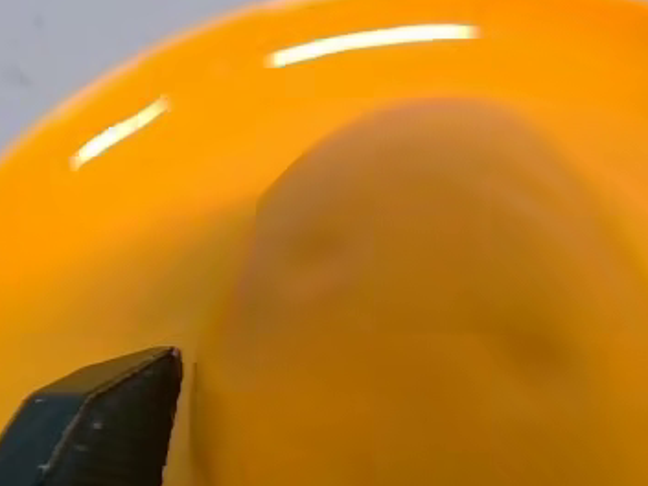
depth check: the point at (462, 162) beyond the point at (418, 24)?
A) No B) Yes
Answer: A)
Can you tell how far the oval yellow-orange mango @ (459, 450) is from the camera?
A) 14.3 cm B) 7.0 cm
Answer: B)
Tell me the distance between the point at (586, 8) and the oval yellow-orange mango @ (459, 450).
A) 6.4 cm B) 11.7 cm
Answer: B)
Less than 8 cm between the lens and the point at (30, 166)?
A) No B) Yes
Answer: A)
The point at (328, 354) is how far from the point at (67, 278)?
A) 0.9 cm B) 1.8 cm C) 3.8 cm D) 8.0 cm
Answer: D)
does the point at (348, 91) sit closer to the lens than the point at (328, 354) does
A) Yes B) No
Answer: B)
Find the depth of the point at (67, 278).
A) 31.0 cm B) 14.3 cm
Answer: B)
